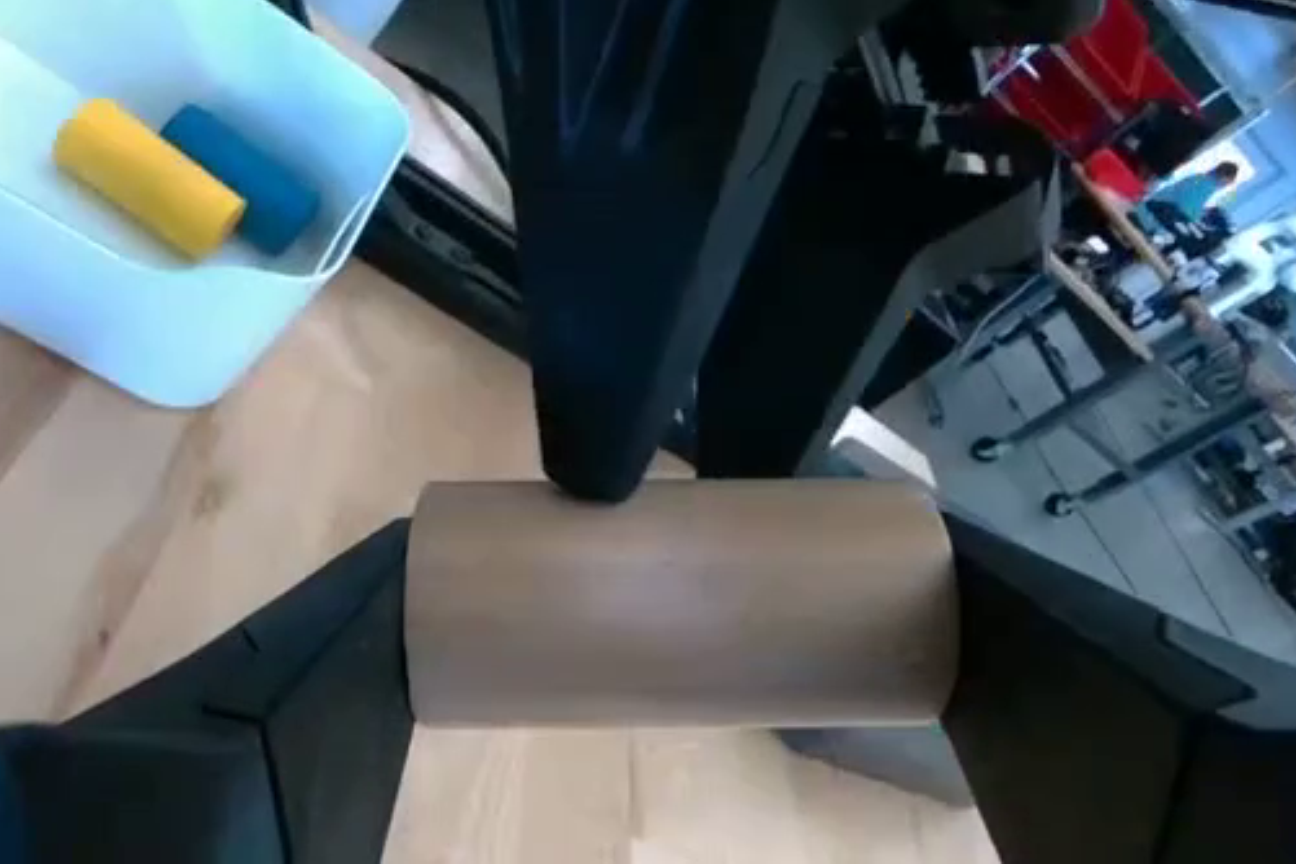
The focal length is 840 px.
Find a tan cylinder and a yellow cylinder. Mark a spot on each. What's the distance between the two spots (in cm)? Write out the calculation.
Tan cylinder: at (720, 604), depth: about 9.0 cm
Yellow cylinder: at (112, 151), depth: about 29.7 cm
Difference across the image: about 21.4 cm
Depth difference = 29.7 - 9.0 = 20.7 cm
Straight-line distance = sqrt(difference across the image^2 + depth difference^2) = sqrt(21.4^2 + 20.7^2) = 29.8 cm
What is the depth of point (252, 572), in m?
0.27
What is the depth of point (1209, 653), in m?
0.07
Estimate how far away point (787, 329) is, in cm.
14.2
